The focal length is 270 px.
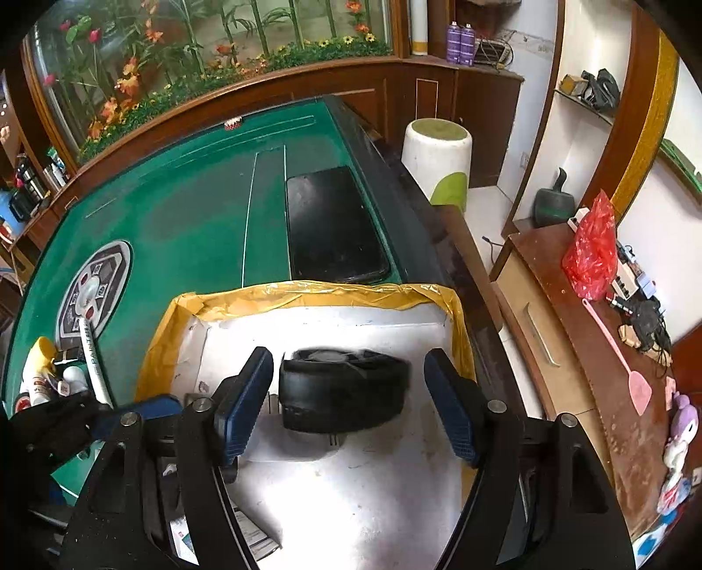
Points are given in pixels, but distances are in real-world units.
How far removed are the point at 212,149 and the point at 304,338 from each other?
1.395 feet

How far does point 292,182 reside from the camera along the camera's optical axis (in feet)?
0.953

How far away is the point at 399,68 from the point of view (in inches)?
35.25

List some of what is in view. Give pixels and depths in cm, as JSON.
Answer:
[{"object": "box", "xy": [307, 291], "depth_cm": 15.7}, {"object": "round black plastic fan", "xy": [344, 394], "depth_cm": 10.2}]

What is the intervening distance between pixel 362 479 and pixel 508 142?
5.285ft

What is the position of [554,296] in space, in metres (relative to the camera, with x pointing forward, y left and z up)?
(0.611, -0.592, -0.029)

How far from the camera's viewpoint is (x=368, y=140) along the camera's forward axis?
33.0 cm

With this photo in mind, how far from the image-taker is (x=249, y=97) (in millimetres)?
892

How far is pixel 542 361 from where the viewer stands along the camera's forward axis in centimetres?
69.0

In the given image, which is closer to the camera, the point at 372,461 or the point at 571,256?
the point at 372,461

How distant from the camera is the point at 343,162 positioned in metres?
0.310

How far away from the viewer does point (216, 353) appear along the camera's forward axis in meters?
0.180

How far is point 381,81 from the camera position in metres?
0.951

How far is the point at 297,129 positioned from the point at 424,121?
800mm

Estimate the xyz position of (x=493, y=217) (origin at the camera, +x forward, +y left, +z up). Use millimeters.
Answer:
(1246, -768, 362)

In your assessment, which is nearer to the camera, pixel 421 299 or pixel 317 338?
pixel 421 299

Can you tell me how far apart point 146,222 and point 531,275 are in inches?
36.56
